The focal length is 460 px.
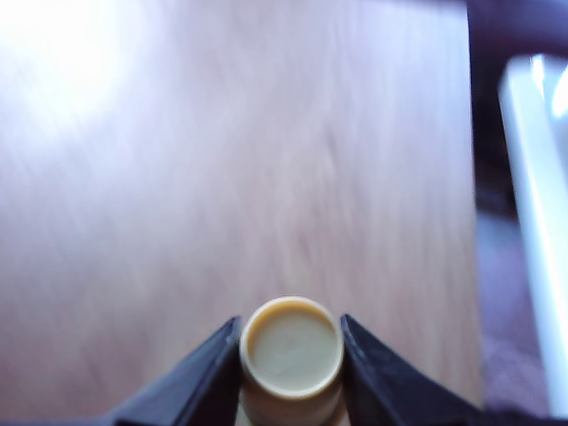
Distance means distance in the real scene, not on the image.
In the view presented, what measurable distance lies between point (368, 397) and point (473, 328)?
19.6cm

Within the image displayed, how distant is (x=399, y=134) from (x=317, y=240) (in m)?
0.121

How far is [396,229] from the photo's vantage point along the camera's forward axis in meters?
0.323

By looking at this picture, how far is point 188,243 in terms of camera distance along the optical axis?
301mm

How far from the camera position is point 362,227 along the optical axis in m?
0.321

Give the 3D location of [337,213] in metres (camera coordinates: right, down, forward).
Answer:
(0.037, 0.000, 0.326)

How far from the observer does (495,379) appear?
0.798 ft

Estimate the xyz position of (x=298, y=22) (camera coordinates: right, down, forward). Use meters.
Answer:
(0.013, -0.172, 0.427)

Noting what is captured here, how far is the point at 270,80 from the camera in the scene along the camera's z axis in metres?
0.389

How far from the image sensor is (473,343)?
0.261 m

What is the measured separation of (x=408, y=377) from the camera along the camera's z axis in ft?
0.306

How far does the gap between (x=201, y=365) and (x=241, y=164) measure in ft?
0.831

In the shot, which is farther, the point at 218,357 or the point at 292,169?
the point at 292,169

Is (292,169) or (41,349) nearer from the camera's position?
(41,349)

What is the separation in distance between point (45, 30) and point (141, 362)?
11.64 inches

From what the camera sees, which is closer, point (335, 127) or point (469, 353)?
point (469, 353)

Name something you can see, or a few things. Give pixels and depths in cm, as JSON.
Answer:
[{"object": "capsule", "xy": [291, 351], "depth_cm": 11.0}]

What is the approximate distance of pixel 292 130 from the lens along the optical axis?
0.365 meters
